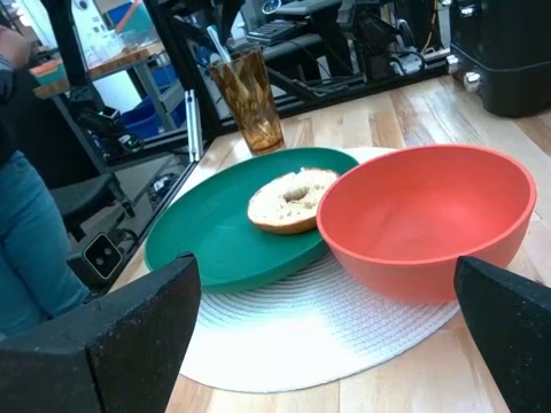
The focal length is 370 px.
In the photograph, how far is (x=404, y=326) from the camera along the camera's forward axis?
0.257 m

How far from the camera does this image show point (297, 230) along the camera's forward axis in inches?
14.77

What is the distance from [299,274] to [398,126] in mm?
320

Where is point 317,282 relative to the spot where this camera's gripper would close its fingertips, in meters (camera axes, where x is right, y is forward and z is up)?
(0.021, 0.215, -0.047)

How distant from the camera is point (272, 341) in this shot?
0.944 feet

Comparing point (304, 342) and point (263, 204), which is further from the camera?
point (263, 204)

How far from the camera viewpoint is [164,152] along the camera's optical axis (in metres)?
0.873

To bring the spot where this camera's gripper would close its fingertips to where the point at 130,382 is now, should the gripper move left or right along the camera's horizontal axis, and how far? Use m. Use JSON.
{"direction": "left", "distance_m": 0.043}

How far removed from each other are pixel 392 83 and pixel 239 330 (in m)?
0.571

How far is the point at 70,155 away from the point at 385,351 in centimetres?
267.8

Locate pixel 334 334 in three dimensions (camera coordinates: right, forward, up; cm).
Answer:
(4.4, 27.2, -9.5)

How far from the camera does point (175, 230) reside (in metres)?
0.451

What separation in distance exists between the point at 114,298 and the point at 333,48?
126.2 cm

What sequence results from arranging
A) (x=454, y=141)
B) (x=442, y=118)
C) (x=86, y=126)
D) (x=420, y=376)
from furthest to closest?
(x=86, y=126)
(x=442, y=118)
(x=454, y=141)
(x=420, y=376)

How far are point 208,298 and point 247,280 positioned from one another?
0.066m

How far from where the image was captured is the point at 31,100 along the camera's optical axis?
7.694ft

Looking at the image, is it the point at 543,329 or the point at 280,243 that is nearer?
the point at 543,329

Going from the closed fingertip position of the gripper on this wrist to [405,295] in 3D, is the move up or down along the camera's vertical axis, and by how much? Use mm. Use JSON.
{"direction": "down", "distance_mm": 38}

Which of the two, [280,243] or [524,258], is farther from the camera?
[280,243]

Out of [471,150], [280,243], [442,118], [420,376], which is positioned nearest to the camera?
[420,376]

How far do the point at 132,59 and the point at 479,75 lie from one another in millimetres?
2243

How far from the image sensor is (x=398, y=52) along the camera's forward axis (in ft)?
2.324

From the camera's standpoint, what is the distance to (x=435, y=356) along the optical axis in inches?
9.14

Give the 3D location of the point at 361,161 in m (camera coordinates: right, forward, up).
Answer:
(0.114, 0.490, 0.060)

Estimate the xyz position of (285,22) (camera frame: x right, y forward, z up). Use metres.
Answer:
(0.040, 1.454, 0.719)

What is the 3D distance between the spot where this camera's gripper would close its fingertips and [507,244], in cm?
15.4

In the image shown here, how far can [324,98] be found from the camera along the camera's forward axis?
73.8 centimetres
